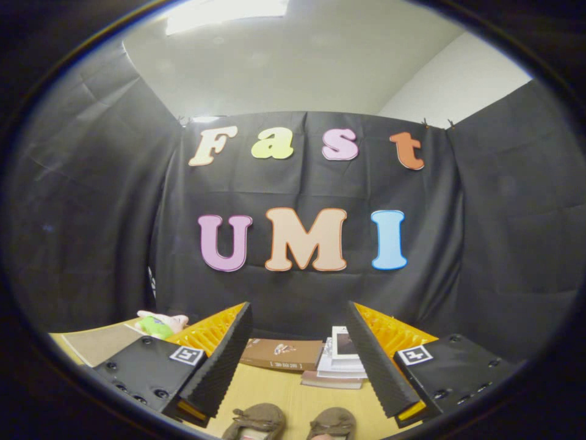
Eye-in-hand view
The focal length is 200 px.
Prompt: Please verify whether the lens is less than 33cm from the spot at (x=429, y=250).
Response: No

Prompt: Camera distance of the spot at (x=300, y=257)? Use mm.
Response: ~876mm

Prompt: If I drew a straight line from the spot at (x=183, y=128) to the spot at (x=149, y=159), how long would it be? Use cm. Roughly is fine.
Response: ~47cm

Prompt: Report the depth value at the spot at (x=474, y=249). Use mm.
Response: ~643mm

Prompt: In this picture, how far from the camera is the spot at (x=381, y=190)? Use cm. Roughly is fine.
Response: ~89cm

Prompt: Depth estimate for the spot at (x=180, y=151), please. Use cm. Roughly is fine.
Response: ~112cm

